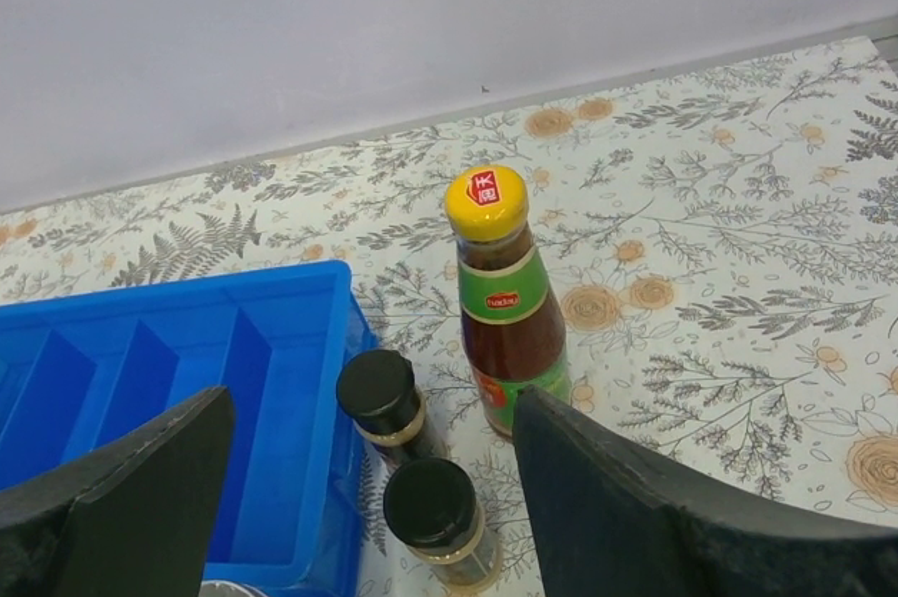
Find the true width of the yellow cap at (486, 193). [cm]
3.2
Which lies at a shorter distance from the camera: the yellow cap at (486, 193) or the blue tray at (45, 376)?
yellow cap
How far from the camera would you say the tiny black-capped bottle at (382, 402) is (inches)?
12.0
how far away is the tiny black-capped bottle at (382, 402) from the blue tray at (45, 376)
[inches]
11.9
